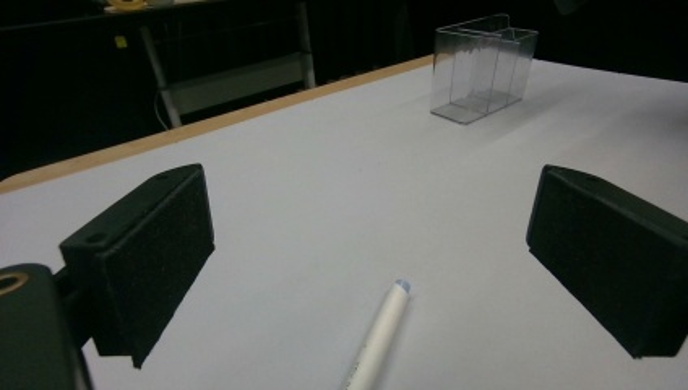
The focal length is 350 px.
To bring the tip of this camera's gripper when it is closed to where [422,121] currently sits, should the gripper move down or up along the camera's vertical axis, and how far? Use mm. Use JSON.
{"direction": "up", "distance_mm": 98}

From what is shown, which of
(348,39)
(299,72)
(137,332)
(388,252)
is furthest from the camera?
(348,39)

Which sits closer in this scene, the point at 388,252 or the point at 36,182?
the point at 388,252

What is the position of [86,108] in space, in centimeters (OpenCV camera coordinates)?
(-94.9, -32.2, 128.8)

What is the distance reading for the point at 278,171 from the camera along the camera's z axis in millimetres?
373

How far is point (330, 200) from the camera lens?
1.058 ft

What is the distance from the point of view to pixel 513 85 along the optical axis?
1.505 ft

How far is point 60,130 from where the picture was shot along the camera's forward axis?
4.206ft

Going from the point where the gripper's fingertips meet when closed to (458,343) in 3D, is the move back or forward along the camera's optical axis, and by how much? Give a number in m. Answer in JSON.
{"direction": "forward", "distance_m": 0.088}

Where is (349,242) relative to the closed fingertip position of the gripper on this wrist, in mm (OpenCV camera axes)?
(-6, 35, 163)

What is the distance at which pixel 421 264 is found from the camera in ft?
0.82

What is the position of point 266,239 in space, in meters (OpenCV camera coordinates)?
(-0.062, 0.036, 0.285)

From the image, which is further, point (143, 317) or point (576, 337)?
point (576, 337)

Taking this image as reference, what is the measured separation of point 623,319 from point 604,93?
0.55 meters

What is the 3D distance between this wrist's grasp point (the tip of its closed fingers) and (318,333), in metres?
0.13

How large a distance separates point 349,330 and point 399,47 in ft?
5.38

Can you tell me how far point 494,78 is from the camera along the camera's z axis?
0.42 m

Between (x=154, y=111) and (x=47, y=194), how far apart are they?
143.8 cm

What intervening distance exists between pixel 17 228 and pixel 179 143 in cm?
18.1

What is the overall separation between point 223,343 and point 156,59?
5.387 ft

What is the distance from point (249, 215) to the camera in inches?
12.30

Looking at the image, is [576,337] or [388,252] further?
[388,252]

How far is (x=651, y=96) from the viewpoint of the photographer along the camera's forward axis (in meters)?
0.47

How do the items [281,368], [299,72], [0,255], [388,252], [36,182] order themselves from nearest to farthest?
[281,368] < [388,252] < [0,255] < [36,182] < [299,72]

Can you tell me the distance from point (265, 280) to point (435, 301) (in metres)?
0.12

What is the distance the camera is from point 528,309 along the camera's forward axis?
0.704 ft

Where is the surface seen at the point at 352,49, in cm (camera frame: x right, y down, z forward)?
(6.7, -113.4, 273.8)
